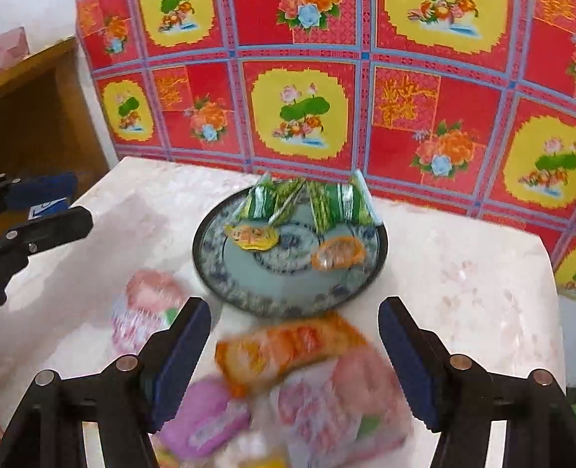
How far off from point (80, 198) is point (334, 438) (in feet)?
1.46

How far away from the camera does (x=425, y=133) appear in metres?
0.28

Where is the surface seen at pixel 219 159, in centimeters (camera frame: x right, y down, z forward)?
(-9.6, -10.4, 41.3)

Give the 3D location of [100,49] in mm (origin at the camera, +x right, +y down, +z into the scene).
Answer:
(-294, -280, 342)

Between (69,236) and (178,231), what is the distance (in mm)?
179

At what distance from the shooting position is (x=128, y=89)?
381 mm

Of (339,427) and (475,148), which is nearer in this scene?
(339,427)

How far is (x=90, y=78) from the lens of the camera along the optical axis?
15.39 inches

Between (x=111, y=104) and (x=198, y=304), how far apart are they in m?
0.47

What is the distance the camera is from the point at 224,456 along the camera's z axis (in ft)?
0.51

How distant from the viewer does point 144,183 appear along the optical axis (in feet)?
1.29

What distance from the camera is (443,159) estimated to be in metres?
0.29

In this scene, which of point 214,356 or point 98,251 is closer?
point 214,356

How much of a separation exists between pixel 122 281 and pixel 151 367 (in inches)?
9.06

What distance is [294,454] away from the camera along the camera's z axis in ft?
0.48

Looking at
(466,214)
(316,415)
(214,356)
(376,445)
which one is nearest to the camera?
(376,445)

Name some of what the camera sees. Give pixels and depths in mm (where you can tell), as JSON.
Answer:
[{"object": "round blue-patterned plate", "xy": [246, 291], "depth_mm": 244}, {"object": "wooden shelf", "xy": [22, 122]}, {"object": "white table", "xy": [469, 286], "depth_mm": 230}, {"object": "wall", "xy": [395, 62], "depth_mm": 242}]

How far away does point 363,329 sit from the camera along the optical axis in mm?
218
